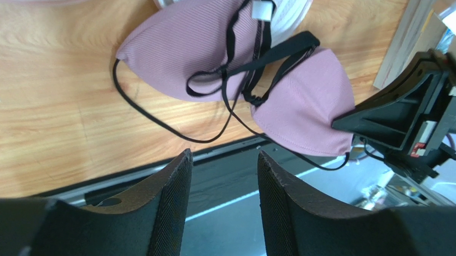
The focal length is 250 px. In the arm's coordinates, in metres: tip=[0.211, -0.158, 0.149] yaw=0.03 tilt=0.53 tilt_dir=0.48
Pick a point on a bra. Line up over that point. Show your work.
Bra: pixel (199, 52)
Where the gripper would land: (164, 70)
Gap right in the picture ≈ 0.035 m
Gap up in the picture ≈ 0.015 m
Picture right, in the arm's axes = (cos(yaw), sin(yaw)) = (cos(0.03), sin(0.03)) = (1.000, 0.030)
Picture up, in the arm's axes = (-sin(yaw), cos(yaw)) = (-0.030, 1.000)
Move = gap right × picture right + gap up × picture up = 0.035 × (1.000, 0.030) + 0.015 × (-0.030, 1.000) = (0.035, 0.016) m
Target = tip + move = (0.211, -0.158) + (0.035, 0.016) = (0.246, -0.142) m
Length of the move = √(0.035² + 0.016²) = 0.038 m
Lined up before moving (within 0.02 m)? 0.038 ≥ 0.02, so no
